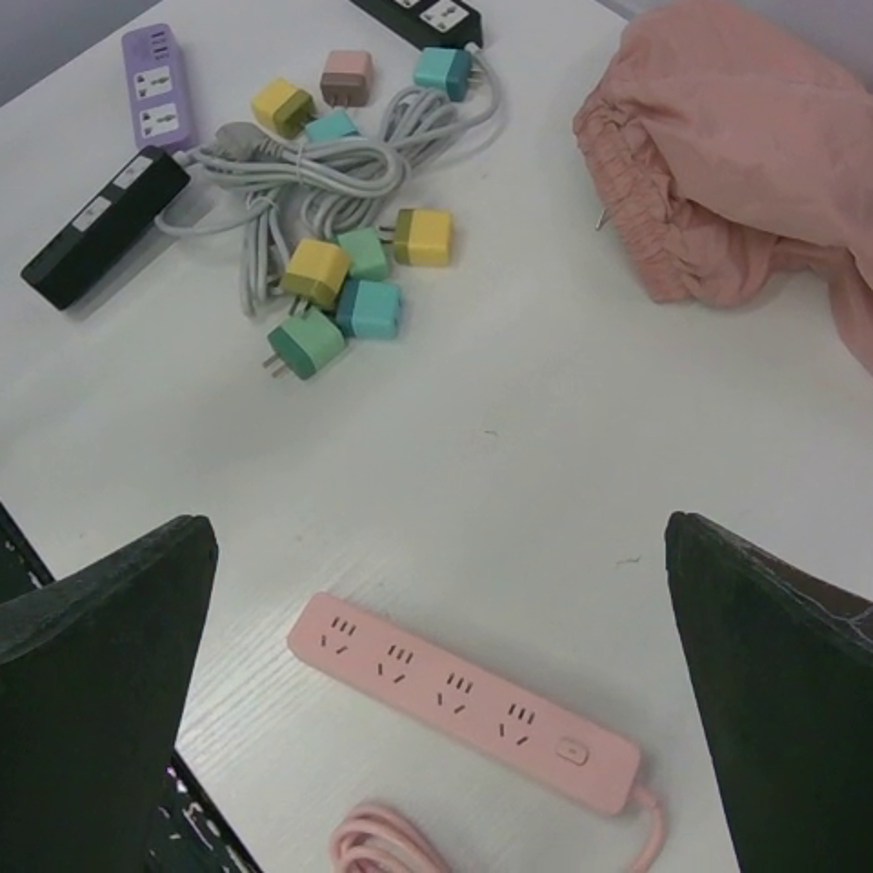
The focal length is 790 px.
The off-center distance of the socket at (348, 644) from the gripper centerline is 2.3in to the left.
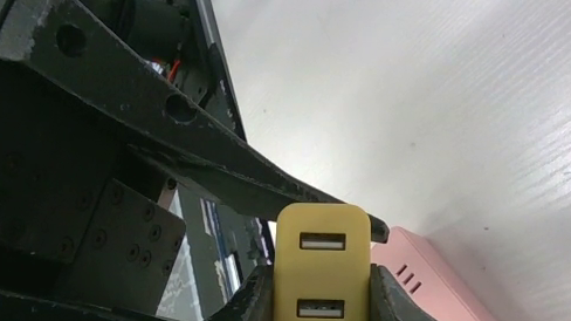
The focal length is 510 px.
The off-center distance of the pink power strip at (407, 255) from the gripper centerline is 1.7in to the right.
